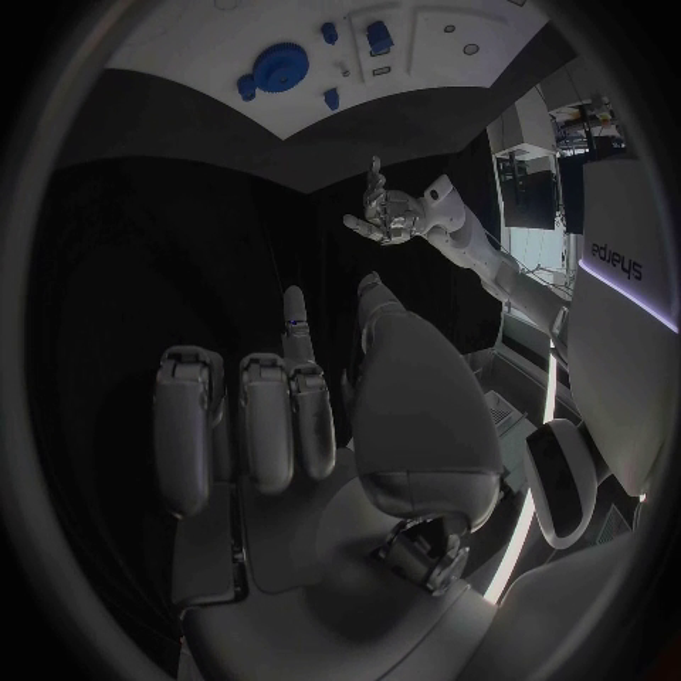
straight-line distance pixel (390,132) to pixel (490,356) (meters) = 3.251
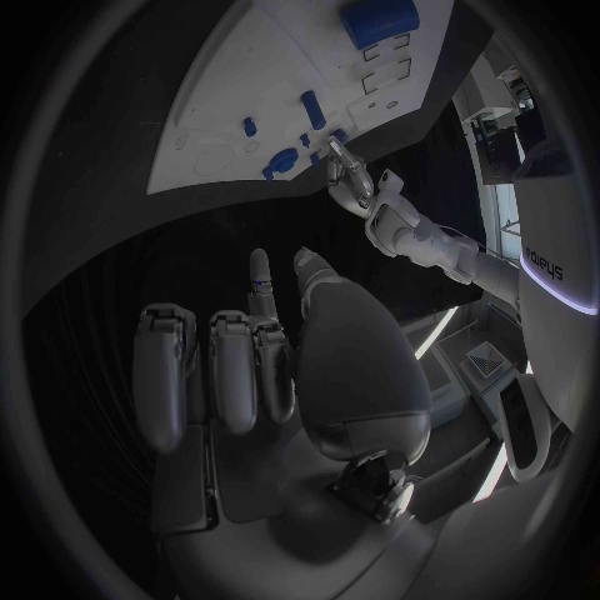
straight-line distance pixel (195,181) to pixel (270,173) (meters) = 0.157
